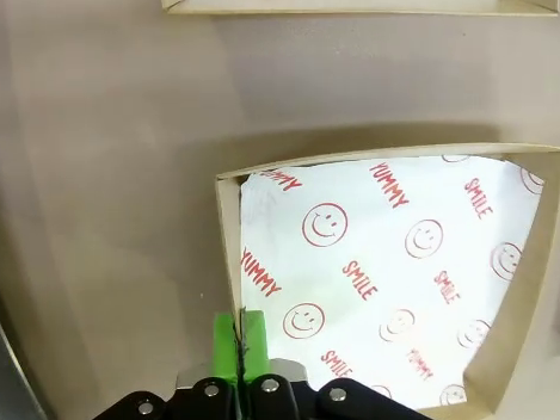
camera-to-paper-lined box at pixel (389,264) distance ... 16.7 cm
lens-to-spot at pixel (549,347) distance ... 22.0 cm
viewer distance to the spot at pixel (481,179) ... 16.1 cm
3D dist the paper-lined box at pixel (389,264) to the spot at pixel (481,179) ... 5.1 cm
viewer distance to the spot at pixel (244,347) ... 12.5 cm
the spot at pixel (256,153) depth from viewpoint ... 15.4 cm
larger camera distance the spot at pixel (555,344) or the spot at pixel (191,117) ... the spot at pixel (555,344)
